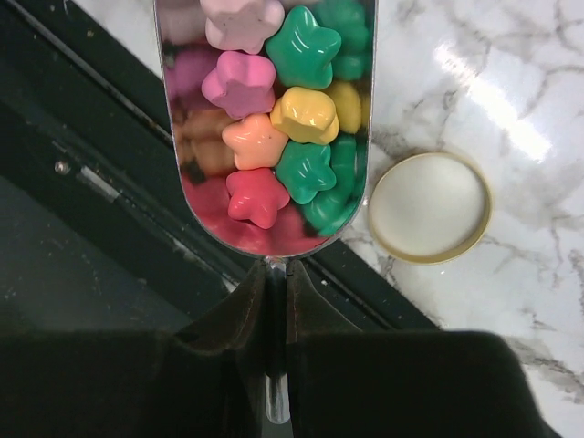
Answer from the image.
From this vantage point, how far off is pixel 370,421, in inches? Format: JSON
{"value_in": 1.1}
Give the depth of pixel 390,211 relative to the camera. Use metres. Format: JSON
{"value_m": 0.268}
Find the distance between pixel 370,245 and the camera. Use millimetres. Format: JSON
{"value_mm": 285}
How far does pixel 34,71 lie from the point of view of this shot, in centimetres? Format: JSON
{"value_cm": 26.7}
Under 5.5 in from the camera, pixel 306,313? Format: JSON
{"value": true}
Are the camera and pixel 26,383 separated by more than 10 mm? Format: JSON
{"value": true}
